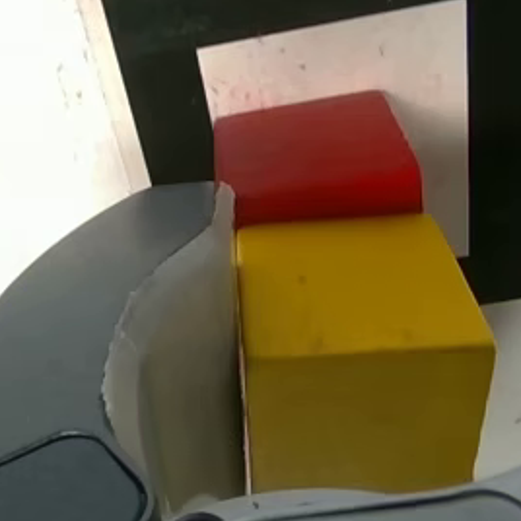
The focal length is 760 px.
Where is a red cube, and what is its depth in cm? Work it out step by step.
Position in the image: (313, 160)
Endpoints: (216, 172), (413, 149)
Apparent size = √((413 - 216)² + (172 - 149)²) = 198 px
Real size ≈ 4.1 cm
Depth = focal length × real size / apparent size = 760 × 4.1 / 198 = 15.7 cm
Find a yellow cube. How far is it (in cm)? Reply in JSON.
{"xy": [358, 348], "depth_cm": 11.9}
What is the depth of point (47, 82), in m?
0.18
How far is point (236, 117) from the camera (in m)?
0.18
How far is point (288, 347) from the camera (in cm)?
12.0
